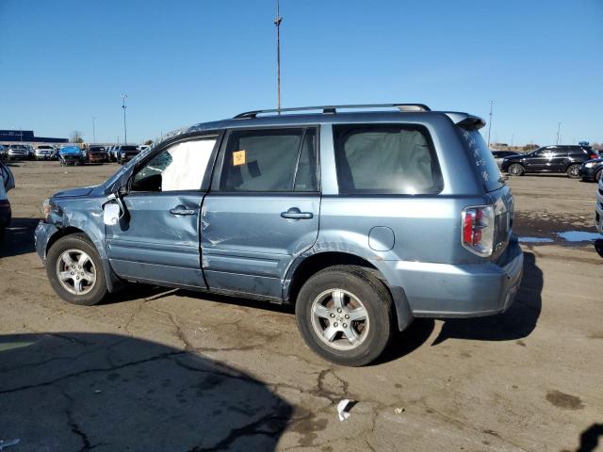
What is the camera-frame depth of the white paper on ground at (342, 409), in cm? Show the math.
Edge pixels: (343, 399), (343, 421)
True size across the view ≈ 13.9 cm
Size in pixels = 421 - 399 = 22 px
Focal length ≈ 470 px
Distance = focal length × true size / size in pixels = 470 × 13.9 / 22 = 297.0 cm
